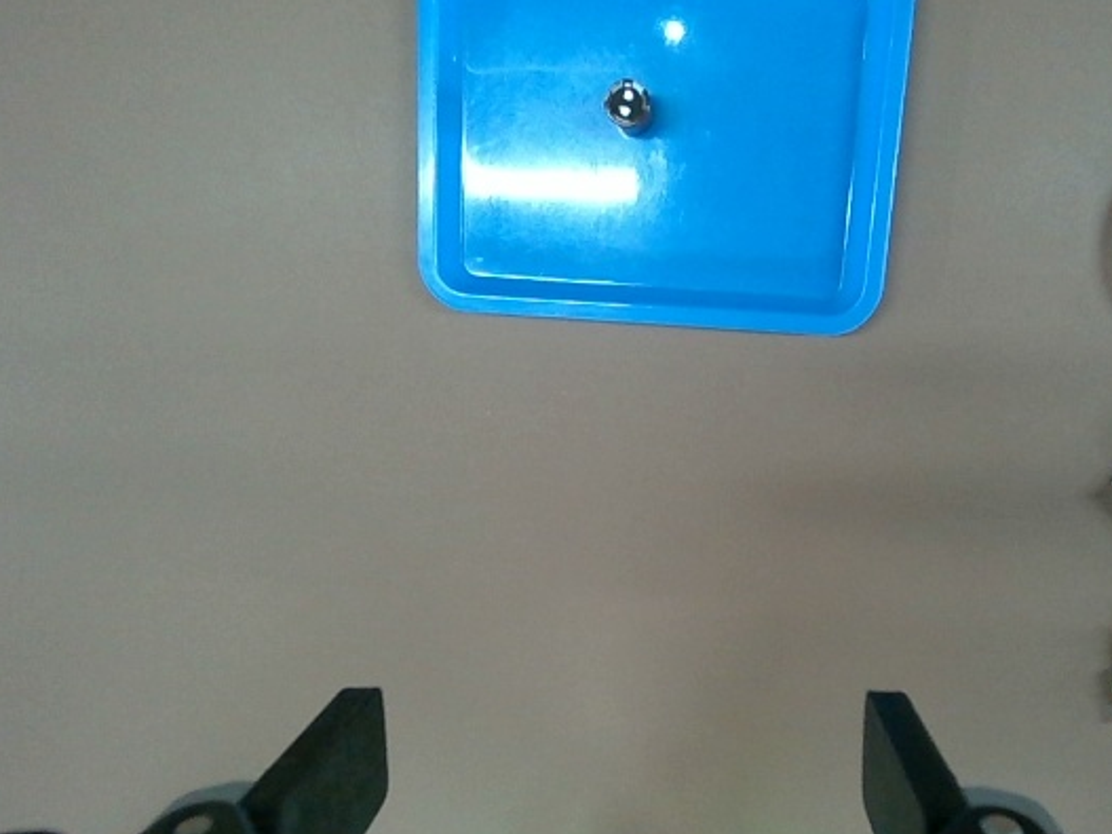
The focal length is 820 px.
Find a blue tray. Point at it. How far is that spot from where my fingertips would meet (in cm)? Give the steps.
Where the fingertips would meet: at (624, 736), depth ≈ 16.4 cm
Blue tray: at (737, 216), depth ≈ 59.9 cm
Ahead = object depth - fingertip depth = 59.9 - 16.4 = 43.5 cm
Right of the fingertips ≈ 5.6 cm
Down from the fingertips ≈ -21.7 cm
Straight-line distance = √(ahead² + right² + down²) = √(43.5² + 5.6² + (-21.7)²) = 48.9 cm
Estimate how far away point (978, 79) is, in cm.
57.2
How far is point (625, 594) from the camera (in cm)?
66.6
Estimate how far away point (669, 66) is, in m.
0.579
